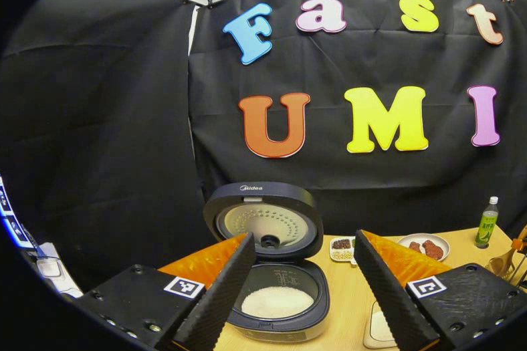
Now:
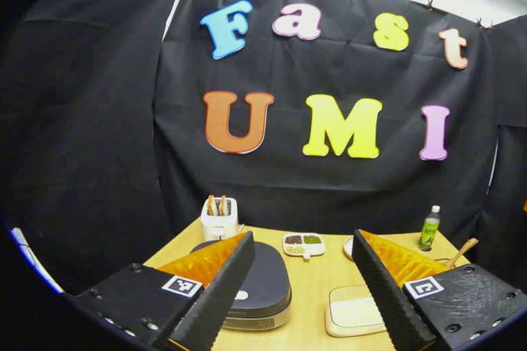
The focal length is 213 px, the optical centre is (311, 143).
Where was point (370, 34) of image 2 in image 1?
[398, 18]
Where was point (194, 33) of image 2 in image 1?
[219, 42]
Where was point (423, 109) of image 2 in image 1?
[468, 91]
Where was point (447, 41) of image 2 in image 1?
[477, 16]
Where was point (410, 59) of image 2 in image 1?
[445, 39]
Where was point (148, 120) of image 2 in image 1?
[186, 133]
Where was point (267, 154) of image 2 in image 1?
[310, 155]
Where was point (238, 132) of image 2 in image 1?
[278, 135]
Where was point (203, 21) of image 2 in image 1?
[225, 29]
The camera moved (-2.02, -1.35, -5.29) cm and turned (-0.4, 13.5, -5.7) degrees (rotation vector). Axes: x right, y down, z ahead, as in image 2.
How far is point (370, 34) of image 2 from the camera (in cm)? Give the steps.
Match in image 1: (398, 18)
Lens distortion: too large to triangulate
Depth ≈ 86.5 cm
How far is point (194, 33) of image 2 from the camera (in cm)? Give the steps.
Match in image 1: (219, 42)
Lens distortion: too large to triangulate
Depth ≈ 82.7 cm
